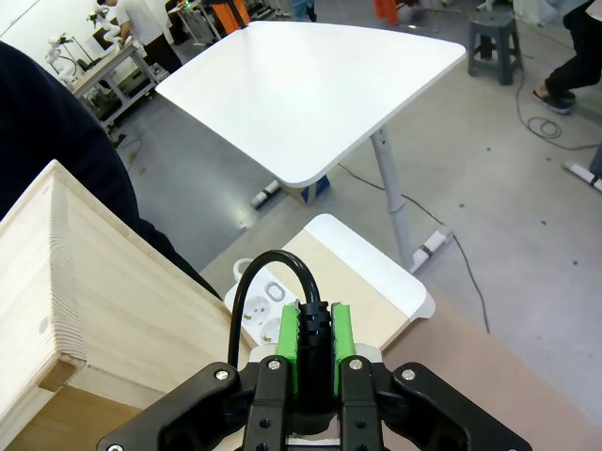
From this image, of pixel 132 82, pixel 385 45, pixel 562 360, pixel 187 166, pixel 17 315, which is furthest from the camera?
pixel 132 82

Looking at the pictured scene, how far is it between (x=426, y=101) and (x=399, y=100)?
5.193 feet

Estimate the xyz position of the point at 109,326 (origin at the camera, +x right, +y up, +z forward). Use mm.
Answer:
(-108, -51, 165)

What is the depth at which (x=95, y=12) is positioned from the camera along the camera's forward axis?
323.4 centimetres

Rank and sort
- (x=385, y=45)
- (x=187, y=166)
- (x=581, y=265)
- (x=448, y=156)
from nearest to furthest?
1. (x=385, y=45)
2. (x=581, y=265)
3. (x=448, y=156)
4. (x=187, y=166)

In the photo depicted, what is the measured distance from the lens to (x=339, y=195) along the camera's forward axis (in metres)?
1.836

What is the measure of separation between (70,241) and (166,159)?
3.012 metres

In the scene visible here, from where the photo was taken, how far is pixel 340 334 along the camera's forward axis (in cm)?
12.2

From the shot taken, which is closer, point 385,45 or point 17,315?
point 17,315

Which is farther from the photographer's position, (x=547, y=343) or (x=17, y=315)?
(x=547, y=343)

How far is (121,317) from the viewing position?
18.6 centimetres

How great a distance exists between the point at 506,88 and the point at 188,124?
2837 mm

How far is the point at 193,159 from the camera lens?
2.700 meters

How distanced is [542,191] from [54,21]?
18.170ft

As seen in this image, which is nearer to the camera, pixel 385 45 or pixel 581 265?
pixel 385 45

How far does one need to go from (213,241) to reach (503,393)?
1.888 metres

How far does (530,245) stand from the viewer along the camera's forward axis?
4.161ft

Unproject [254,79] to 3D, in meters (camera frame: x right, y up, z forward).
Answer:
(-0.156, 0.513, 1.033)

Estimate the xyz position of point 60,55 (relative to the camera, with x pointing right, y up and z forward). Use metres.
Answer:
(-3.196, 2.377, 3.234)

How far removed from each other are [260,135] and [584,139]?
6.115 feet

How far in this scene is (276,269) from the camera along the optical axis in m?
0.466

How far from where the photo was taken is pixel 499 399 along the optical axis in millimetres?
306

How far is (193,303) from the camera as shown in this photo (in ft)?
1.082
